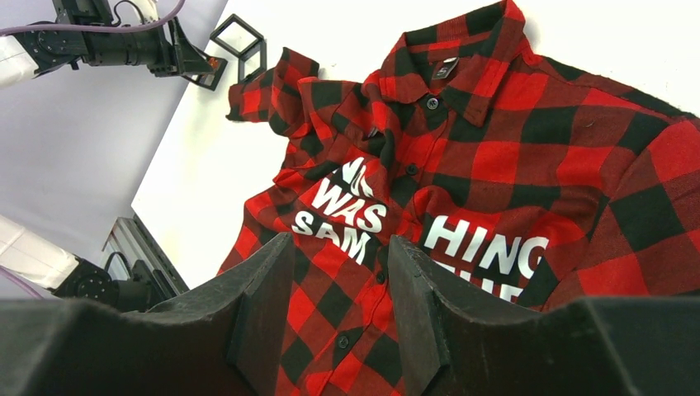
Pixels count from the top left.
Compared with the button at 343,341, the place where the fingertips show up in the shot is higher.
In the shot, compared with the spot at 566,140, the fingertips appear lower.
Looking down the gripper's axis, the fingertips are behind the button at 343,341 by 0.044 meters.
